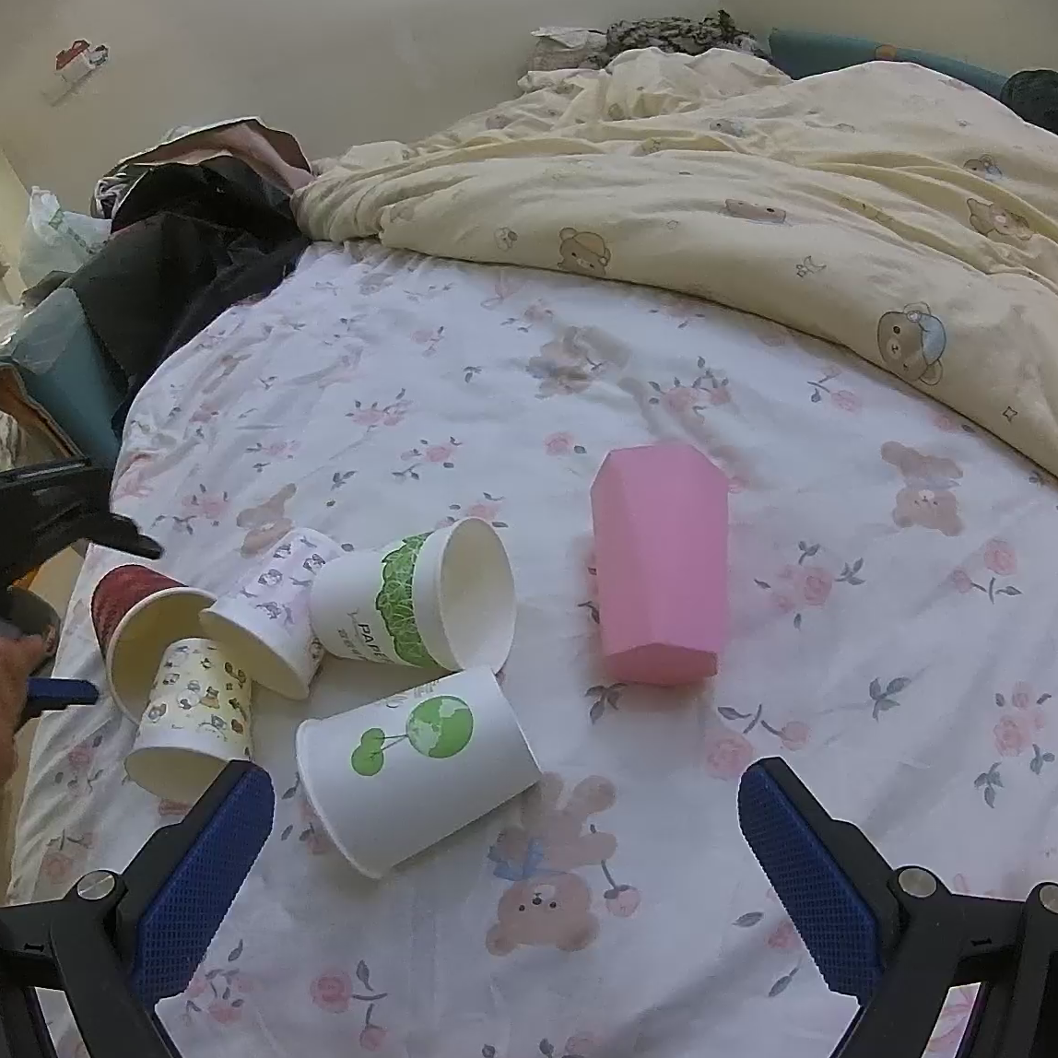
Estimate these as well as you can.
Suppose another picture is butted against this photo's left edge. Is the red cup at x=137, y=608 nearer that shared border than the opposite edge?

yes

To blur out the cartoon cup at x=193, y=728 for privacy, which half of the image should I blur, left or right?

left

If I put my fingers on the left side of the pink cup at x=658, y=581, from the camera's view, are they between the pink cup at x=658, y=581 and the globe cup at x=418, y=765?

yes

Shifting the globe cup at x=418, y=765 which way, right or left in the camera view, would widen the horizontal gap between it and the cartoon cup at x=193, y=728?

right

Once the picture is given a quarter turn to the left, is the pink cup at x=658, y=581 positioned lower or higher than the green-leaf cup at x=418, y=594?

higher

